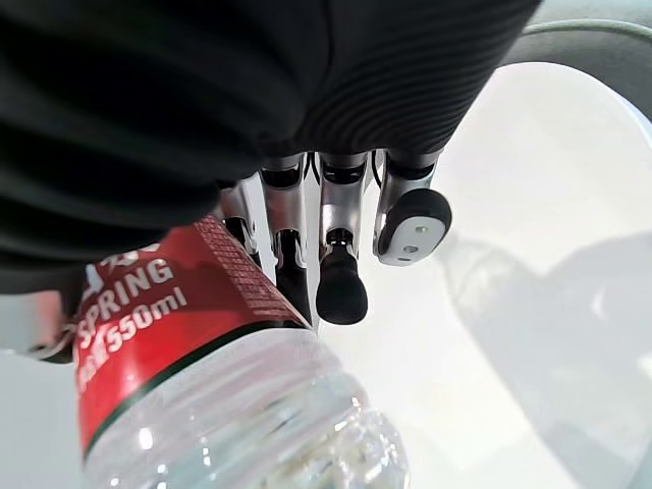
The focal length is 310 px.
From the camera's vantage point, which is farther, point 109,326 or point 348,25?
point 109,326

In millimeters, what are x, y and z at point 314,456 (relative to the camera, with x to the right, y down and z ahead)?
(0, 46, 72)

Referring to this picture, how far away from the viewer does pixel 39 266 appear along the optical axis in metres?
0.060

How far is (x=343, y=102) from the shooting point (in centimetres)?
6.2

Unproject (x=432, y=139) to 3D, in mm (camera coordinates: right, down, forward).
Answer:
(30, -31, 80)

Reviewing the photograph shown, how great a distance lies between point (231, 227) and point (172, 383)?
0.257 ft

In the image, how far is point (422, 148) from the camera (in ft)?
0.275

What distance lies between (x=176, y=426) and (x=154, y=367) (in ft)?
0.045

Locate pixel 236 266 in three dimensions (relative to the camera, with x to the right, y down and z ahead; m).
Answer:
(-0.023, 0.003, 0.090)

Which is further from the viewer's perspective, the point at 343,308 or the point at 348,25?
the point at 343,308

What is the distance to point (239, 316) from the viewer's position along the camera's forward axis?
0.255 feet

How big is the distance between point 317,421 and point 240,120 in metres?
0.066

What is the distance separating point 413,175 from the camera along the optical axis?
0.102 metres

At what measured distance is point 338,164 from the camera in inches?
4.39

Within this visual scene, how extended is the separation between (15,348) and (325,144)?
99 millimetres

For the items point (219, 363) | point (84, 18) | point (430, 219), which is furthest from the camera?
point (430, 219)

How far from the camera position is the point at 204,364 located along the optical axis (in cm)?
6.9

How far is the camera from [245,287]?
8.6cm

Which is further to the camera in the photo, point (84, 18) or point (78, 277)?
point (78, 277)

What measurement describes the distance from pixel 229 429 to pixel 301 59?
7.4 centimetres

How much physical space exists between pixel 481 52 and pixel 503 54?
0.49 inches

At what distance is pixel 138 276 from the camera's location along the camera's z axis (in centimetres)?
7.7

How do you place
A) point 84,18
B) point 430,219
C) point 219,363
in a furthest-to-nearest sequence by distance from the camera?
point 430,219 → point 219,363 → point 84,18
